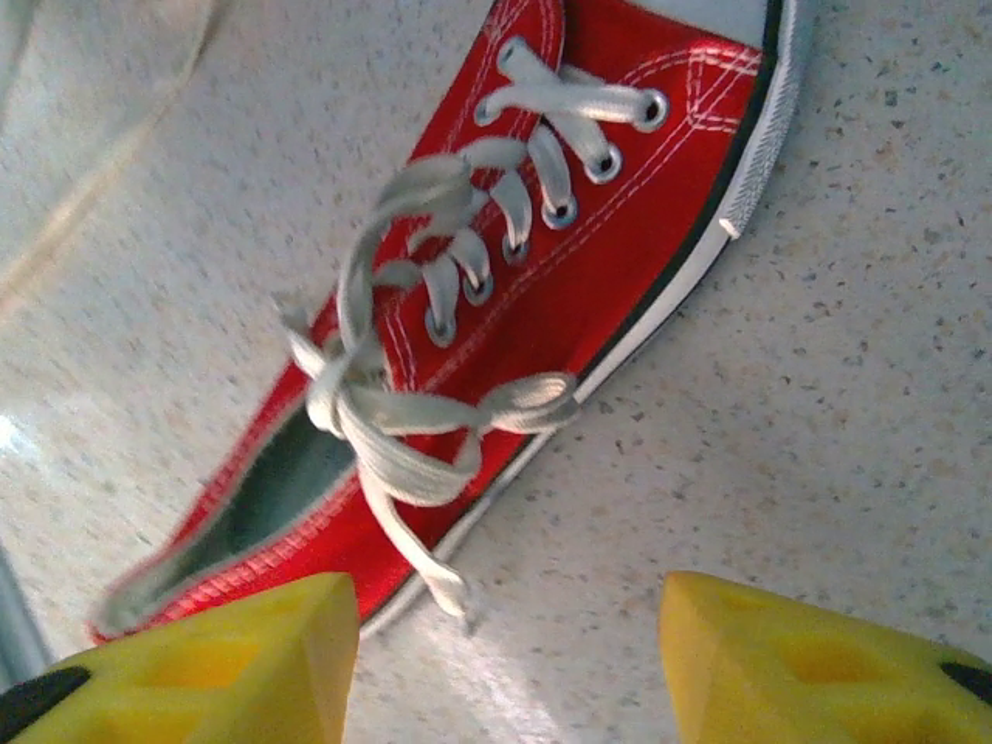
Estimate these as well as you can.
Right now, the bow at [378, 406] is 4.5 centimetres from the gripper tips.
